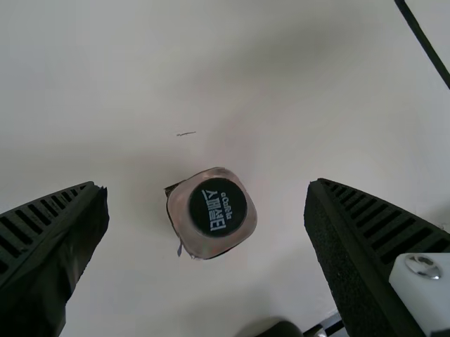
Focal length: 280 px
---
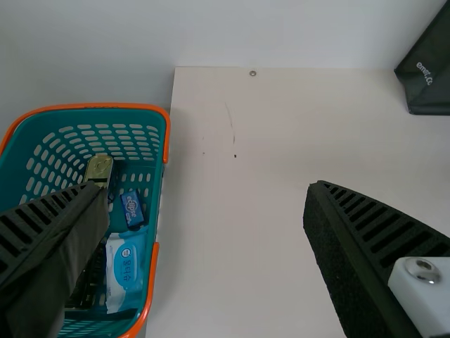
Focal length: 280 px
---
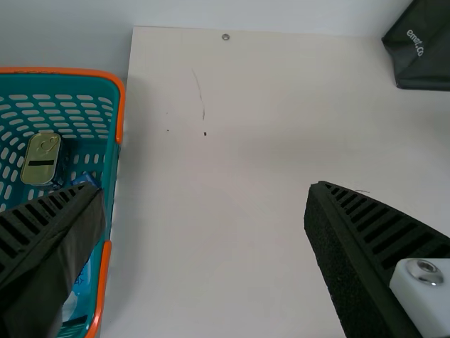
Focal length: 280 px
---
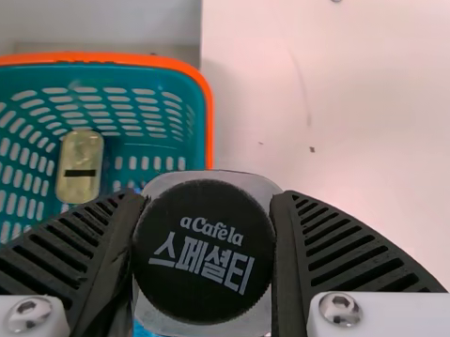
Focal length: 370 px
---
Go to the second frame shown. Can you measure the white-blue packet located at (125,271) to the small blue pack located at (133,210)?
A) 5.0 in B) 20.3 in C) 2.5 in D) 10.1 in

A

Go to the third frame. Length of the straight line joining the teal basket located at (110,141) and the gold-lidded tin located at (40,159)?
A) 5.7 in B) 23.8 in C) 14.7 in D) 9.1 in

D

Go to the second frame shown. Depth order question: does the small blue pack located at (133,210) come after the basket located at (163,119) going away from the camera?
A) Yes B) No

A

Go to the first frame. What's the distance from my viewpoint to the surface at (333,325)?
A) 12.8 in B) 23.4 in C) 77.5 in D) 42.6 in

A

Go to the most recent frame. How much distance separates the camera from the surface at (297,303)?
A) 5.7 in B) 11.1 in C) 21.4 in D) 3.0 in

D

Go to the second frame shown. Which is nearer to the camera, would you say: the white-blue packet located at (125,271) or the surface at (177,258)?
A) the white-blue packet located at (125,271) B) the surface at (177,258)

B

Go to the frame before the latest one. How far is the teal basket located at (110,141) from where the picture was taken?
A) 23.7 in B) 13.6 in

B

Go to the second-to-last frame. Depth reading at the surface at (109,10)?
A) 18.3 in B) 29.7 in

A

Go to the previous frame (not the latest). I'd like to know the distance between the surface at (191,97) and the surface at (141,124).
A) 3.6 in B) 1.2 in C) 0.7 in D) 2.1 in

A

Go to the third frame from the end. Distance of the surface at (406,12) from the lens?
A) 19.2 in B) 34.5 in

A

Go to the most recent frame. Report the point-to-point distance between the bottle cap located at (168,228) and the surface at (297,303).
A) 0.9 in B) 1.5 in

B

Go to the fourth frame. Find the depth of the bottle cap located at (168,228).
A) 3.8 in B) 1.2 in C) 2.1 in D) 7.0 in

A

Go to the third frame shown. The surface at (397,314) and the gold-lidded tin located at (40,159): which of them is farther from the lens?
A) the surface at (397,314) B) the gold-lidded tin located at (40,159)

B

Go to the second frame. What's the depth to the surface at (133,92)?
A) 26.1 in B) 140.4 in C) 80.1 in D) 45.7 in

A

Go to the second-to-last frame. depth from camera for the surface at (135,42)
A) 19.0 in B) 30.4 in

A

